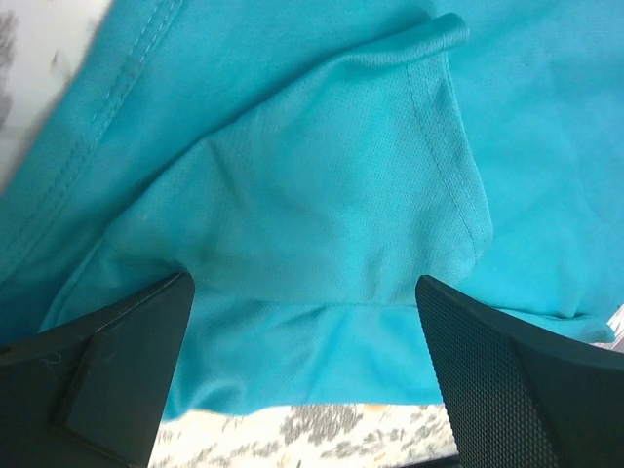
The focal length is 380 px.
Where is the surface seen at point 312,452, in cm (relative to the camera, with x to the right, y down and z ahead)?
(0.6, 16.4, 28.9)

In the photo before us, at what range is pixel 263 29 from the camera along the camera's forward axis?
0.119m

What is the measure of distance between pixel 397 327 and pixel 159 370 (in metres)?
0.153

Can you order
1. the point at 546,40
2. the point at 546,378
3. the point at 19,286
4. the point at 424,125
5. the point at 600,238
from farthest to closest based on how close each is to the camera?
1. the point at 600,238
2. the point at 546,40
3. the point at 424,125
4. the point at 19,286
5. the point at 546,378

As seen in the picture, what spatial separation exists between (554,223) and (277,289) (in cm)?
21.4

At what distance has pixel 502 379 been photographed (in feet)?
0.278

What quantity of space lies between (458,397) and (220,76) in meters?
0.121

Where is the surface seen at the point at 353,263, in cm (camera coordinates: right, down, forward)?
(2.3, 1.2, 18.3)

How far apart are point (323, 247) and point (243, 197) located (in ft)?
0.144

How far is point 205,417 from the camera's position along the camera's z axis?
208 millimetres

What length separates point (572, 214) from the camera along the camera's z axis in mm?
275

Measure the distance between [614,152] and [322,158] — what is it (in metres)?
0.235

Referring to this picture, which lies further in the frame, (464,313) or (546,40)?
(546,40)

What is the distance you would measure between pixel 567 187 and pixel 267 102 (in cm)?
22.5

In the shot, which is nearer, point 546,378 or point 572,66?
point 546,378

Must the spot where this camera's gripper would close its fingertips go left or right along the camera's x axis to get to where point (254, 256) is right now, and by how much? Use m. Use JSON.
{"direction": "left", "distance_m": 0.020}

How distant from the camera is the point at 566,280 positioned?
0.331m

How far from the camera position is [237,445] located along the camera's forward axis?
23.6cm

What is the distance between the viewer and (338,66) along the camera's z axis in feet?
0.442

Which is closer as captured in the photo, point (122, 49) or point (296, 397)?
point (122, 49)

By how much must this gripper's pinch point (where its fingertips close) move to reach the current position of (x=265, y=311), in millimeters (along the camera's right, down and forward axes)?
(-17, 17, 33)

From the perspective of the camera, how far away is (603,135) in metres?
0.242

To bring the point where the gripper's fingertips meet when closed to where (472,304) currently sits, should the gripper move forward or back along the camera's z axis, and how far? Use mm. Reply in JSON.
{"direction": "back", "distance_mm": 40}

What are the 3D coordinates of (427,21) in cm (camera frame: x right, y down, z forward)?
(4.8, -8.3, 14.6)

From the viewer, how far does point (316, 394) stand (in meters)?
0.229

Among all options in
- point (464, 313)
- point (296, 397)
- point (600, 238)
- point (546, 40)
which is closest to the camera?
point (464, 313)

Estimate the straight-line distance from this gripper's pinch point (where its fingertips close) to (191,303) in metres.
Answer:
0.046
